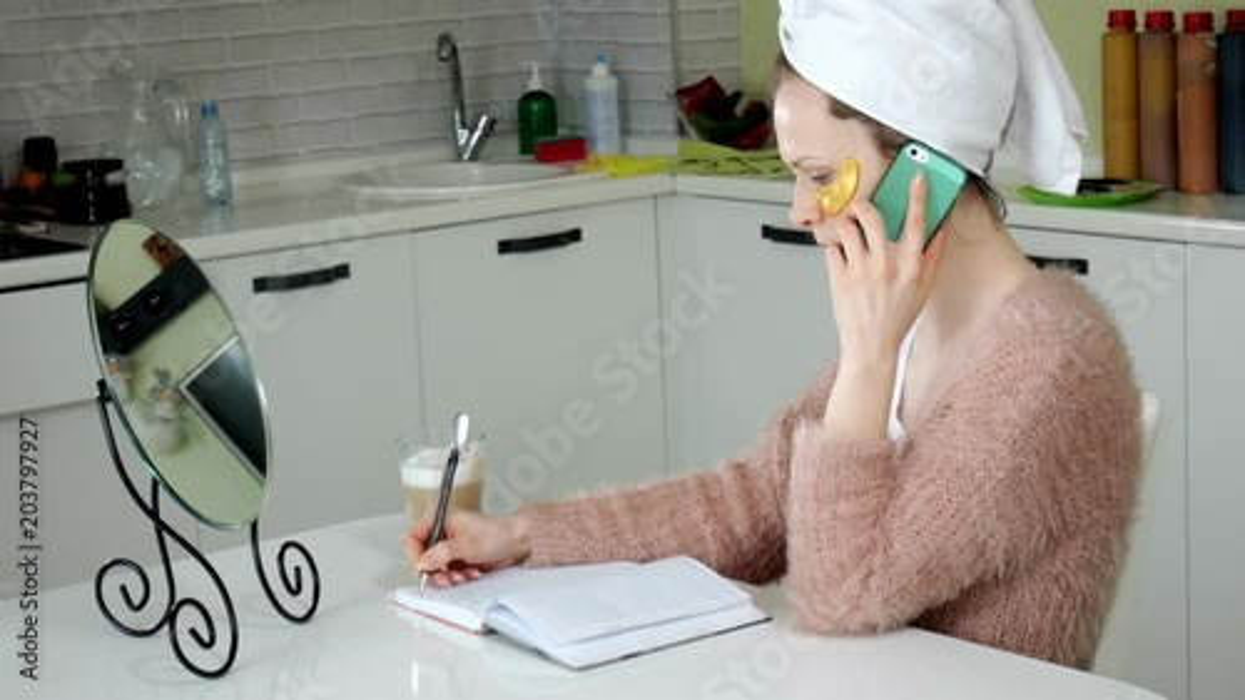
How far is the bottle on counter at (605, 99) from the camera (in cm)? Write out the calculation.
Endpoints: (600, 54), (604, 156)
Real span ≈ 23.1 cm
Apparent span = sqrt((604 - 600)^2 + (156 - 54)^2) = 102 px
Focal length ≈ 2230 px
Distance = focal length * real span / apparent span = 2230 * 23.1 / 102 = 505.0 cm
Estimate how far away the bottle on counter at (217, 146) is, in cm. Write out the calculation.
Endpoints: (208, 99), (217, 206)
Real span ≈ 22.4 cm
Apparent span = sqrt((217 - 208)^2 + (206 - 99)^2) = 107 px
Distance = focal length * real span / apparent span = 2230 * 22.4 / 107 = 466.8 cm
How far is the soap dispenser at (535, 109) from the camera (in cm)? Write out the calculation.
Endpoints: (532, 62), (532, 156)
Real span ≈ 21.6 cm
Apparent span = 156 - 62 = 94 px
Distance = focal length * real span / apparent span = 2230 * 21.6 / 94 = 512.4 cm
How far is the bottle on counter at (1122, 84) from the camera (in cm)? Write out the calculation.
Endpoints: (1118, 9), (1121, 179)
Real span ≈ 32.3 cm
Apparent span = sqrt((1121 - 1118)^2 + (179 - 9)^2) = 170 px
Distance = focal length * real span / apparent span = 2230 * 32.3 / 170 = 423.7 cm
